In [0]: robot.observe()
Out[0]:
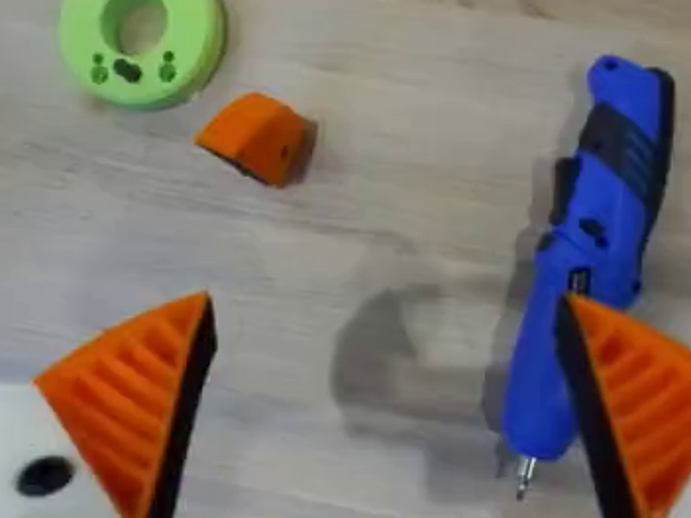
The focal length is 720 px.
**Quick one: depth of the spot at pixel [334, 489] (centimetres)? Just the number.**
39.3

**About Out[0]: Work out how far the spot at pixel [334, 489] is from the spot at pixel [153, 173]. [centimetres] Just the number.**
20.5

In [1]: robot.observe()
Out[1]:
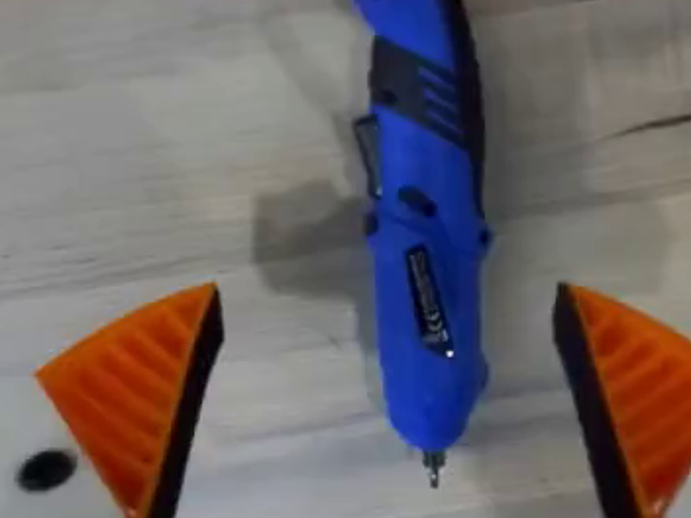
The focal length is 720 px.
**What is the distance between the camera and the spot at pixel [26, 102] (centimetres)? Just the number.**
32.9

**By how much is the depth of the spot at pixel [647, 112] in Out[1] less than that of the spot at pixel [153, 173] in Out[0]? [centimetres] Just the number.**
9.3

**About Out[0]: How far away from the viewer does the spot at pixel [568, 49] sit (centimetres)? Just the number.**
38.7

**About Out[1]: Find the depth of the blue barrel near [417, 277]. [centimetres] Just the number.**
29.6

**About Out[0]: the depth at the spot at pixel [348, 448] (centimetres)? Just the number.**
39.3

